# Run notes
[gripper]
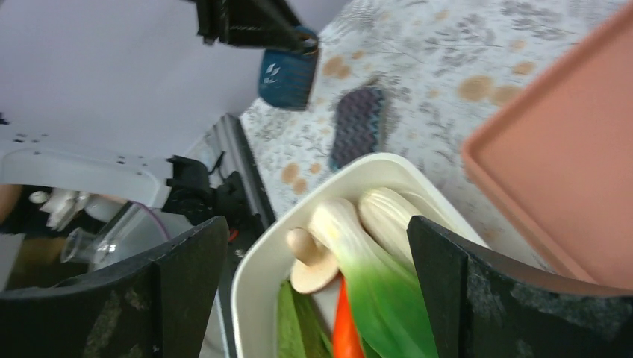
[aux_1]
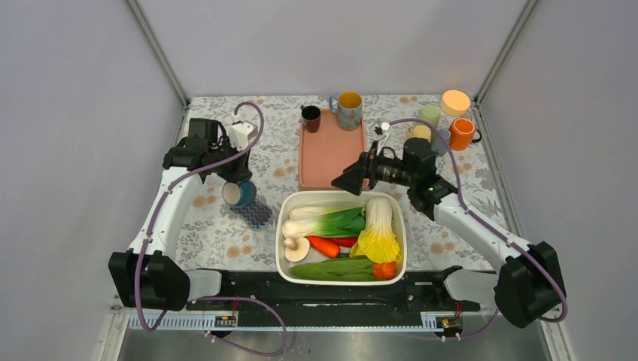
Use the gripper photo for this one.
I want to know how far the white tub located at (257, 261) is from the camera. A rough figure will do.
Somewhere near 41 centimetres.
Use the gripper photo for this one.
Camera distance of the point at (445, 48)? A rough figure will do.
About 46 centimetres.
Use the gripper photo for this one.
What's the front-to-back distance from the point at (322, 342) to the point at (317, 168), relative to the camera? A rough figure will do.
The point at (317, 168) is farther by 15 centimetres.
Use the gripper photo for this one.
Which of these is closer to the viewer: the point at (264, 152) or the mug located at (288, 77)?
The mug located at (288, 77), it seems.
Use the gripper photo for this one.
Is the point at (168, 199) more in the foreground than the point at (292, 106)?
No.
